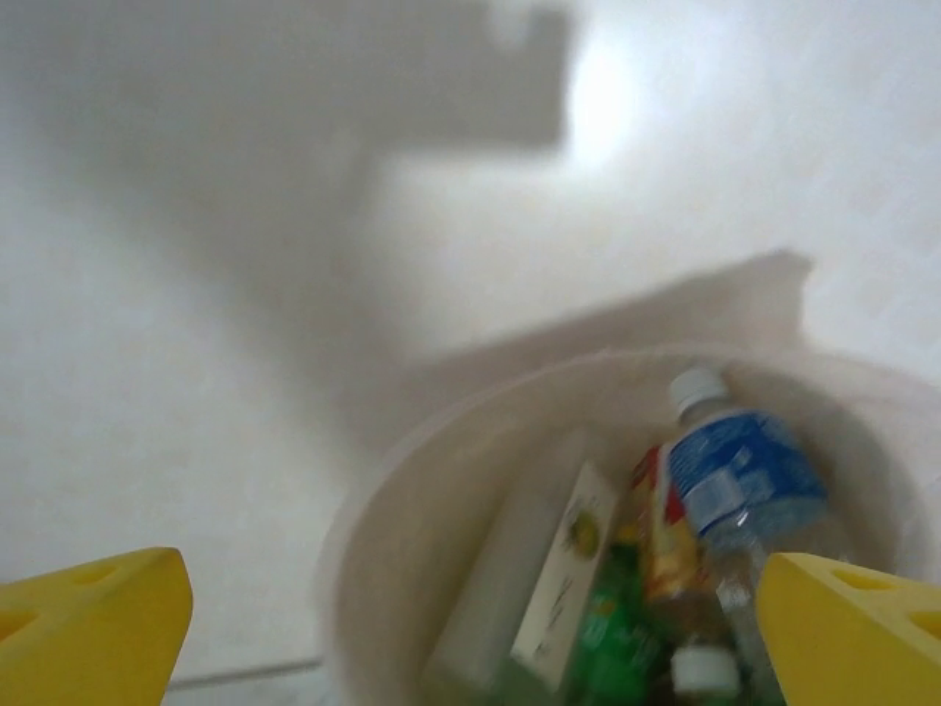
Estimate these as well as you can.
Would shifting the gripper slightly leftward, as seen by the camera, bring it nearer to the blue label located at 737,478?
No.
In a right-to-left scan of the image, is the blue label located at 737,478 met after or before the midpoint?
Before.
